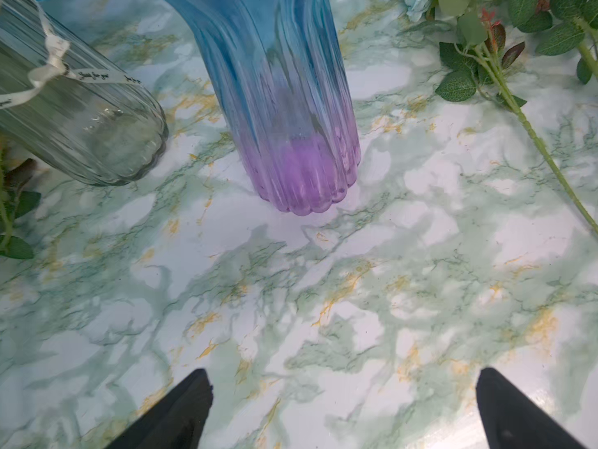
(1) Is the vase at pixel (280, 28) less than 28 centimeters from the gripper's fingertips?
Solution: Yes.
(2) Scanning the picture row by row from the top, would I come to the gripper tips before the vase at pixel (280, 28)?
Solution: No.
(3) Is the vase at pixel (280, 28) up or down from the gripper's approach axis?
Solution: Up.
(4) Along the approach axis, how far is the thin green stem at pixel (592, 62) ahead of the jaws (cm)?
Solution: 26.0 centimeters.
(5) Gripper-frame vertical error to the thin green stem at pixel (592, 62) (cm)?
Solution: Up by 10.1 centimeters.
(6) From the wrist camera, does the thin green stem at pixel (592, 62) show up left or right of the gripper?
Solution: Right.
